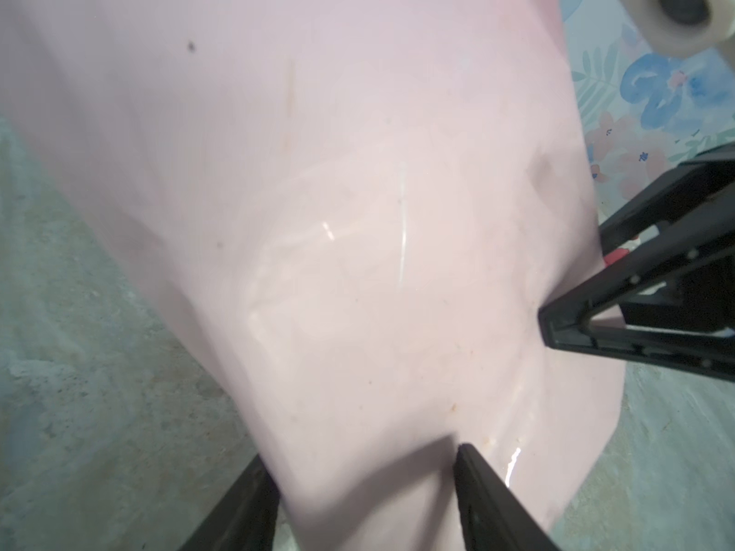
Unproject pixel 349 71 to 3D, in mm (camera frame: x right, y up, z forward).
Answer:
(-4, 38, 62)

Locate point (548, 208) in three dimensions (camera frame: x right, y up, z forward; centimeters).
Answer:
(6.2, 2.1, 10.4)

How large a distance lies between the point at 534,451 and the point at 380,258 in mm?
92

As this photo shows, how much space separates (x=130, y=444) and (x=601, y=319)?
0.186 m

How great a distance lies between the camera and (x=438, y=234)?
75 millimetres

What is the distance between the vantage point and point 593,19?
0.506 metres

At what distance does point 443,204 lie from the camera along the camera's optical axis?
74 millimetres

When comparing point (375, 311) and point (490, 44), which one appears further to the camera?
point (490, 44)

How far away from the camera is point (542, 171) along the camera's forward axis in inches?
4.09

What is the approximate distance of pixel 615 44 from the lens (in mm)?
491

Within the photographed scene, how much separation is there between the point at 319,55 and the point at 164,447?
0.499 ft

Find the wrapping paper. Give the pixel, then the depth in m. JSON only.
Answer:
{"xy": [368, 215], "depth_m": 0.061}

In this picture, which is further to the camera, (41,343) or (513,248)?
(41,343)

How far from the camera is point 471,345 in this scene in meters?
0.087

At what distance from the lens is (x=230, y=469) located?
0.138m

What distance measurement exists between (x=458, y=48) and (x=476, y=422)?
3.75 inches

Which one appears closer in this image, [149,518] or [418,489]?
[418,489]

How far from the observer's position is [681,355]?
0.100m
